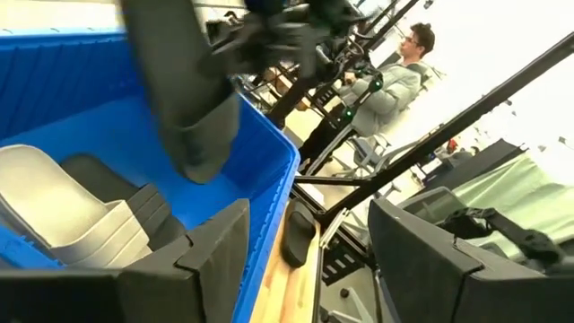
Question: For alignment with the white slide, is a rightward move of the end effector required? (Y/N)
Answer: N.

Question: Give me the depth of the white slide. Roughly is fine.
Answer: 0.37 m.

